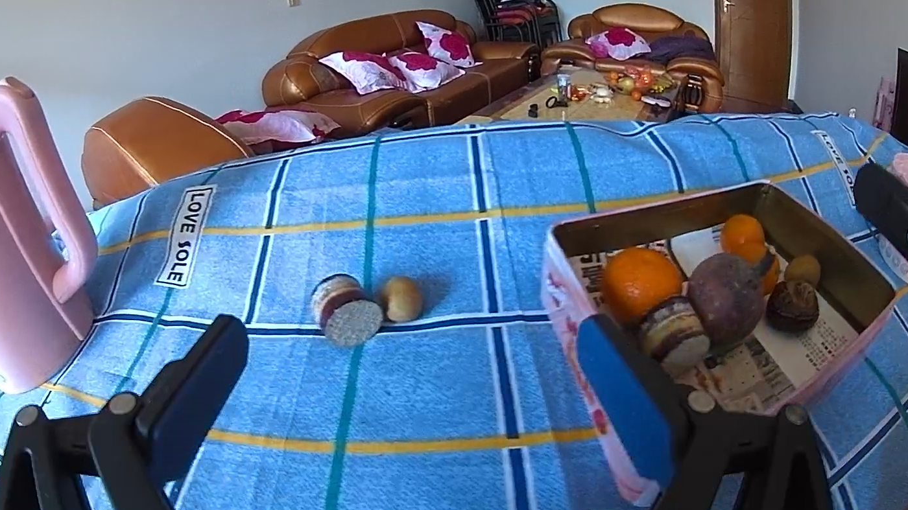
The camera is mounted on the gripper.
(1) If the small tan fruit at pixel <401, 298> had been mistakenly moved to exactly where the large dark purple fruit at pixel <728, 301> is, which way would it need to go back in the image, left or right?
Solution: left
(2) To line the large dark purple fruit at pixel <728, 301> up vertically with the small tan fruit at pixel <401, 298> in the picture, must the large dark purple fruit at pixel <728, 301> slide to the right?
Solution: no
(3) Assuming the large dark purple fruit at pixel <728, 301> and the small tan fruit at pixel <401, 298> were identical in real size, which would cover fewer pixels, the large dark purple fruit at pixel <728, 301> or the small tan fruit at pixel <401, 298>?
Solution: the small tan fruit
